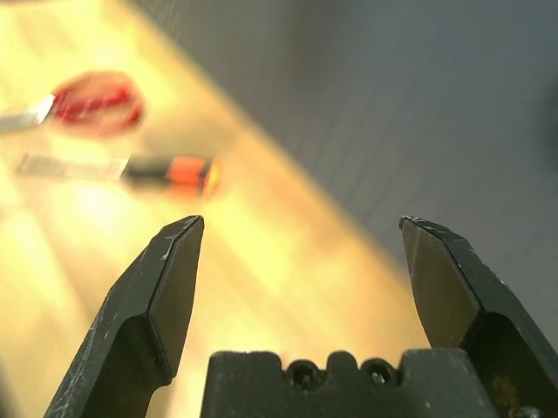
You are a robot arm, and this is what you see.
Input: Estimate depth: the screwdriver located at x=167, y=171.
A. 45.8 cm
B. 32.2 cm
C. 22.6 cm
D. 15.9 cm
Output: B
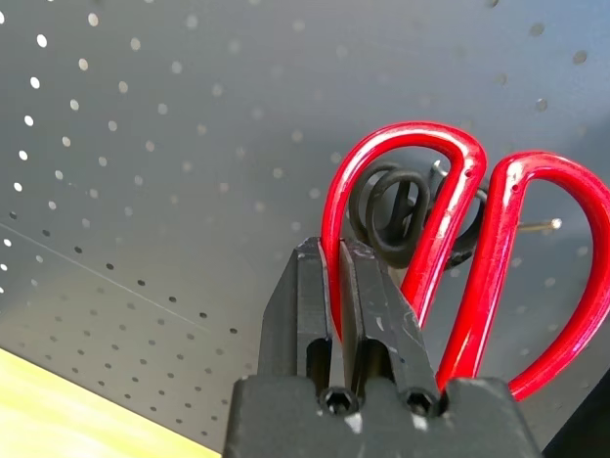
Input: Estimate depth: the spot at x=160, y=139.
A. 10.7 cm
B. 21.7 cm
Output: B
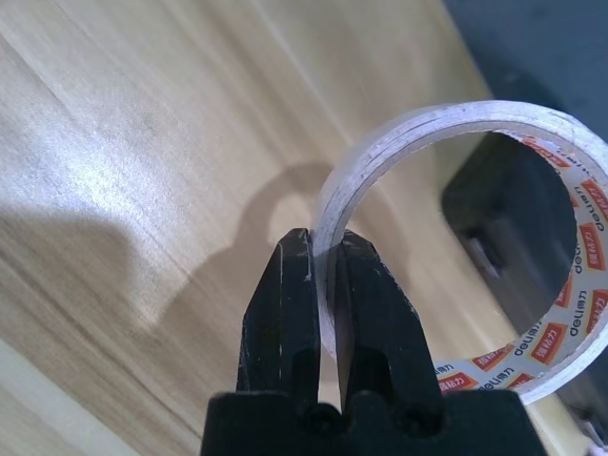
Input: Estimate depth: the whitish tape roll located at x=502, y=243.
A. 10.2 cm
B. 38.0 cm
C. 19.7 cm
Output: C
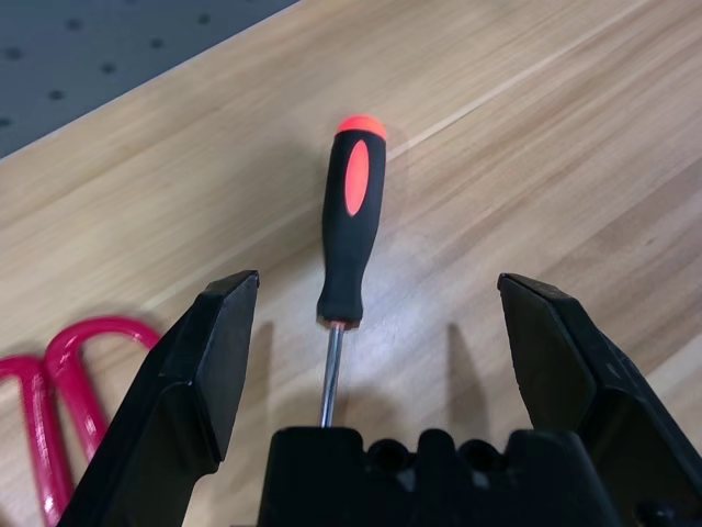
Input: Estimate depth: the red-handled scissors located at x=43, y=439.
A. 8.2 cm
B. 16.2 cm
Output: B
